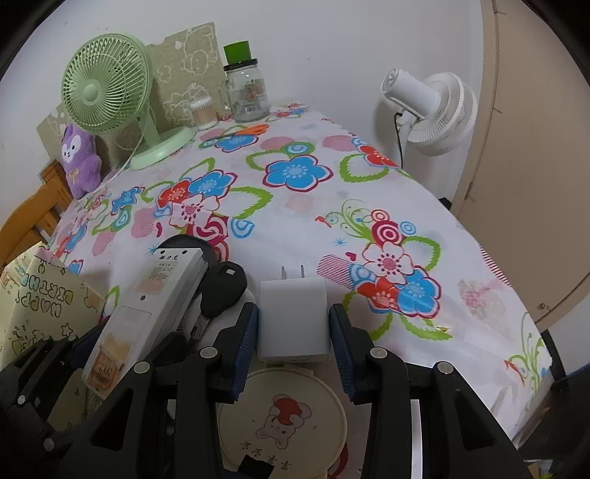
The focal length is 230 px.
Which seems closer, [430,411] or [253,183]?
[430,411]

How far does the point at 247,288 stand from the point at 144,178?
0.334 m

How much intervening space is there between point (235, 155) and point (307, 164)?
0.396ft

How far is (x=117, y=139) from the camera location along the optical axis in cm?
42.4

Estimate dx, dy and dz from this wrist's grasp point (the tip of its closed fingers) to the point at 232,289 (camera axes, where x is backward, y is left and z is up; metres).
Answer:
(-0.009, 0.039, 0.013)

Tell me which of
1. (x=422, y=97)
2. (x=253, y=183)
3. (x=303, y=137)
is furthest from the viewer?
(x=422, y=97)

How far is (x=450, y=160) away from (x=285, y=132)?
3.119 ft

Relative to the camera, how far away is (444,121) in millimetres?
407

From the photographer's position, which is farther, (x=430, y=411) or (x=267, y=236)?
(x=267, y=236)

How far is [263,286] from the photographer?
0.418 feet

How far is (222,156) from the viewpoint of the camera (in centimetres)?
32.1

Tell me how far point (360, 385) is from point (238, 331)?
0.054m

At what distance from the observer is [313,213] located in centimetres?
20.7

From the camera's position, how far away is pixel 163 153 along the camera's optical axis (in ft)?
1.245

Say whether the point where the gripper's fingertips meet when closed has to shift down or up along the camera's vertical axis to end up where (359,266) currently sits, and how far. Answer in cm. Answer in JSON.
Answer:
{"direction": "up", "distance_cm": 2.6}

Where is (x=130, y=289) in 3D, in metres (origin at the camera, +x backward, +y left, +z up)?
(-0.123, 0.109, -0.025)

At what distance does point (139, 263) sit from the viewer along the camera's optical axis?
0.652 ft

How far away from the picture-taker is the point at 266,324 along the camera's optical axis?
0.114 meters

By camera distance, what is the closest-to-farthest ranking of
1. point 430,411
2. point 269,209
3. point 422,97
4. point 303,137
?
1. point 430,411
2. point 269,209
3. point 303,137
4. point 422,97

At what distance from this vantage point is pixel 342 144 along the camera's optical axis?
296 millimetres

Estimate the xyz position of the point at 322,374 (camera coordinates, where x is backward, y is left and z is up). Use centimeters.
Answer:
(-11.8, -1.7, -7.2)

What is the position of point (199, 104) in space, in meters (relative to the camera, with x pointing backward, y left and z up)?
(-0.404, 0.212, 0.337)

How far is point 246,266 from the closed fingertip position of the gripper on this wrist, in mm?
66

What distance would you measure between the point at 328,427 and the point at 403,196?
0.213m

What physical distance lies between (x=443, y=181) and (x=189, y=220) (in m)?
1.189

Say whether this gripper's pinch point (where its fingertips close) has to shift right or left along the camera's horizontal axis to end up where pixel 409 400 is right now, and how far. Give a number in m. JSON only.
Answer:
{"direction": "right", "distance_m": 0.034}

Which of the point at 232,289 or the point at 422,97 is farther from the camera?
the point at 422,97
